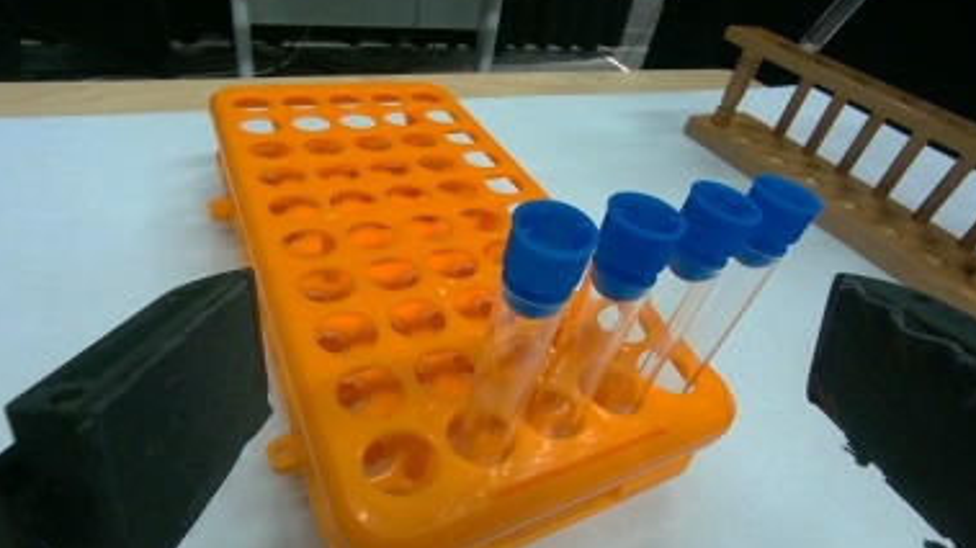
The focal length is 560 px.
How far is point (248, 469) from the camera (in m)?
0.179
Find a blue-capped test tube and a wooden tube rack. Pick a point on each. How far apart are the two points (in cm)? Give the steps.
Blue-capped test tube: at (554, 232), depth ≈ 10.6 cm
Wooden tube rack: at (933, 261), depth ≈ 33.8 cm
Offset in the image plane ≈ 26.0 cm
Depth offset = 33.8 - 10.6 = 23.2 cm
Straight-line distance = √(offset in the image plane² + depth offset²) = √(26.0² + 23.2²) = 34.8 cm
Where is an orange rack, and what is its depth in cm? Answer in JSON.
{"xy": [377, 186], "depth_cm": 23.0}
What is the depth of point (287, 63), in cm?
190.8
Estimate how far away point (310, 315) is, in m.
0.168
